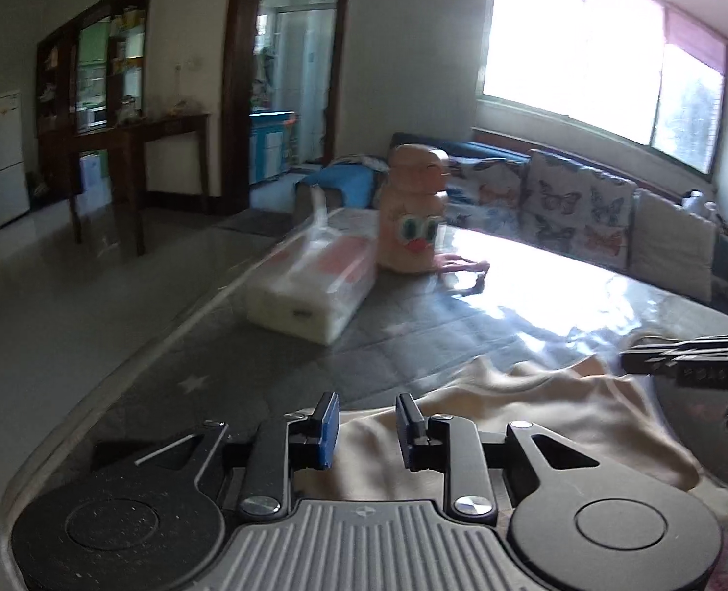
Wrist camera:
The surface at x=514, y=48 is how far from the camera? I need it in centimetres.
About 205cm.
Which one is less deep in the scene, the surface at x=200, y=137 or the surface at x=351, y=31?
The surface at x=351, y=31, by the look of it.
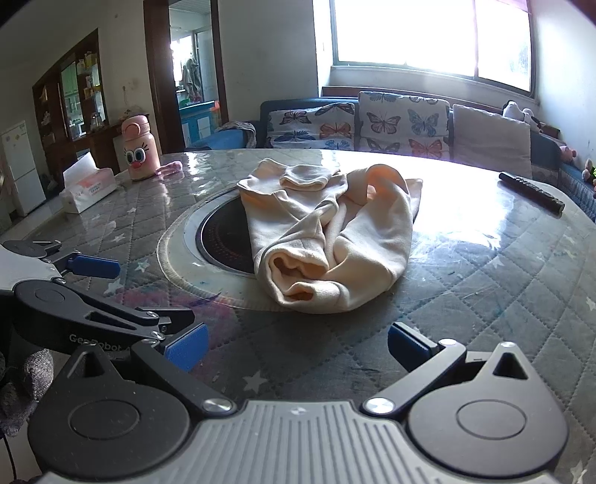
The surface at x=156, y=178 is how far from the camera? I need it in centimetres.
About 54cm.
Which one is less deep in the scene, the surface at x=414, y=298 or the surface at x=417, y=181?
The surface at x=414, y=298, by the look of it.
